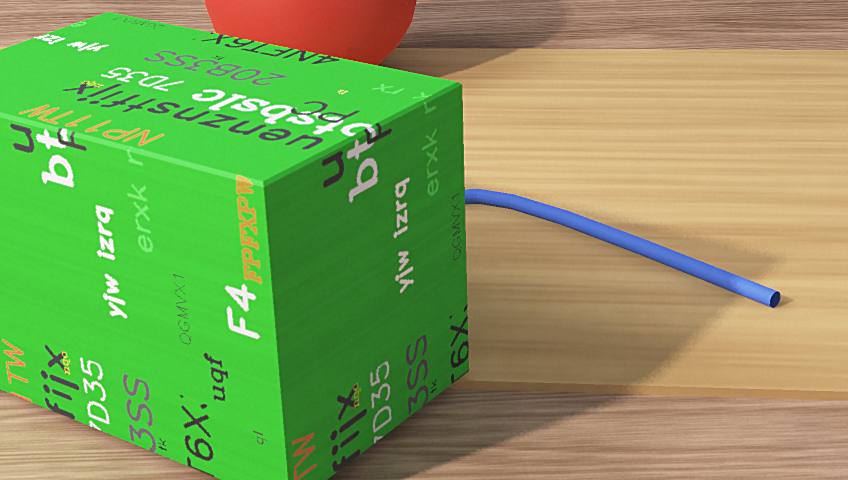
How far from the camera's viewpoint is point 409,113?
0.340 m

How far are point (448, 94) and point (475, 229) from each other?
0.120 metres

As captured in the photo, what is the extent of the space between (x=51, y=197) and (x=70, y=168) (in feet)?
0.038

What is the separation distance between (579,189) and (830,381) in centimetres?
13.4

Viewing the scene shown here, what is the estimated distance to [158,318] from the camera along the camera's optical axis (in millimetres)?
338

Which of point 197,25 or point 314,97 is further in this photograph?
point 197,25

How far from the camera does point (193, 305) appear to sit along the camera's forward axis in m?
0.330

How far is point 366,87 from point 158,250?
0.204 ft

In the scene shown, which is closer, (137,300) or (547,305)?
(137,300)

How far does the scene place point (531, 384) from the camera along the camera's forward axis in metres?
0.383

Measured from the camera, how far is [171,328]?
0.337 meters

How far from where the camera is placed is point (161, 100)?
1.146 feet

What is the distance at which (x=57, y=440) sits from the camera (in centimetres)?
37.0

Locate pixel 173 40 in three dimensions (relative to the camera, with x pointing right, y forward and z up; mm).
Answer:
(-64, 390, 51)

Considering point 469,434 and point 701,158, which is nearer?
point 469,434

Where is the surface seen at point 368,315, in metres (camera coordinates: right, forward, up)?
(-0.012, 0.344, -0.017)

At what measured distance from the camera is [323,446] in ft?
1.119

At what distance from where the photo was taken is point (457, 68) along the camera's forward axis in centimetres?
60.4

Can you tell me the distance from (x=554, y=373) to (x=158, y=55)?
127mm

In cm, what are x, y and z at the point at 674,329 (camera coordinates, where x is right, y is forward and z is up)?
(6.6, 40.5, -2.4)

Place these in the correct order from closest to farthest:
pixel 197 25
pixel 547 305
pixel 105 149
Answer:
pixel 105 149 < pixel 547 305 < pixel 197 25

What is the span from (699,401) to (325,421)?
9.7 centimetres

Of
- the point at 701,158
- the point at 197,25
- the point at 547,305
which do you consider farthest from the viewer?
the point at 197,25
